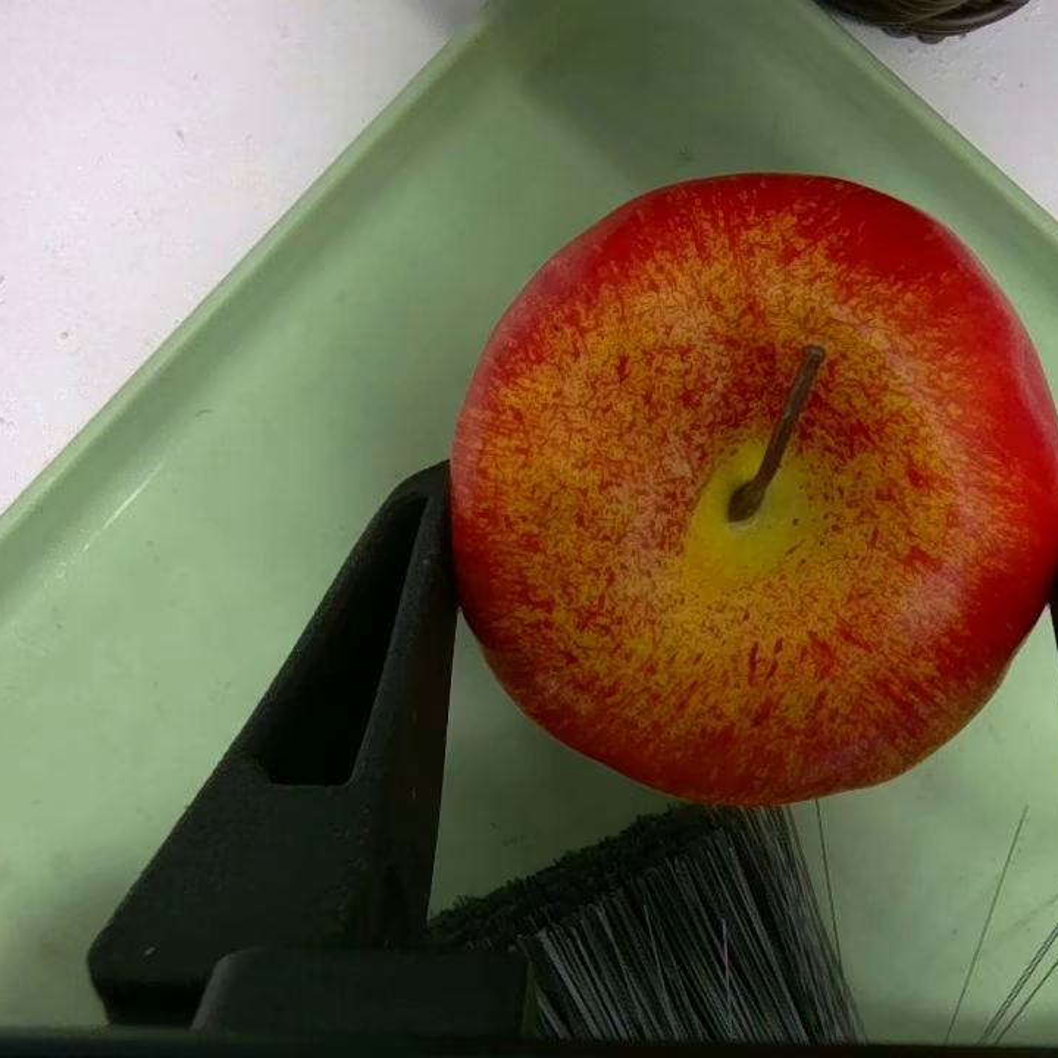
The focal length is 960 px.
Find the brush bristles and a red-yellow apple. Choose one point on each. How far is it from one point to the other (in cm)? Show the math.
Brush bristles: at (654, 927), depth ~ 13.4 cm
Red-yellow apple: at (757, 485), depth ~ 9.9 cm
Gap across the image ~ 6.1 cm
Depth gap = 13.4 - 9.9 = 3.5 cm
Distance = sqrt(gap across the image**2 + depth gap**2) = sqrt(6.1**2 + 3.5**2) = 7.0 cm
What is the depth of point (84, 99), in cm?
17.2
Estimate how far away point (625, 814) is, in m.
0.168
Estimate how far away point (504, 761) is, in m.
0.168
